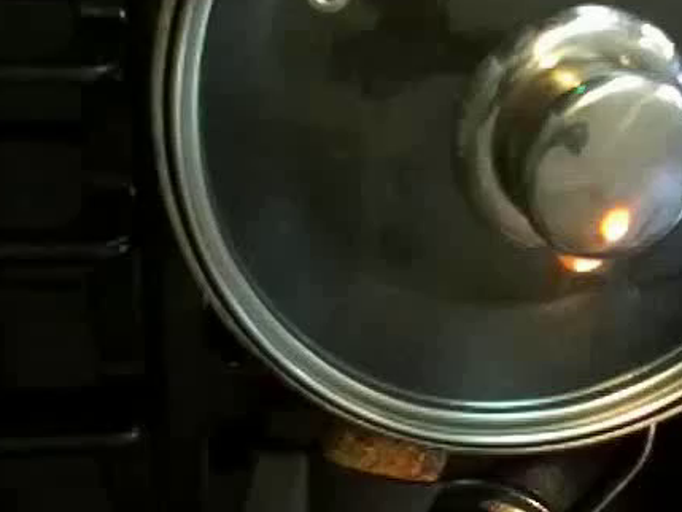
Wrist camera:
Input: I'm trying to tell which is farther from the camera, pixel (50, 288) or pixel (519, 469).
Output: pixel (519, 469)
Input: closest to cam between the pan seen at (388, 457) and pixel (608, 134)?
Output: pixel (608, 134)
Input: From this vantage point, how far off is pixel (197, 178), in inches?
Output: 11.7
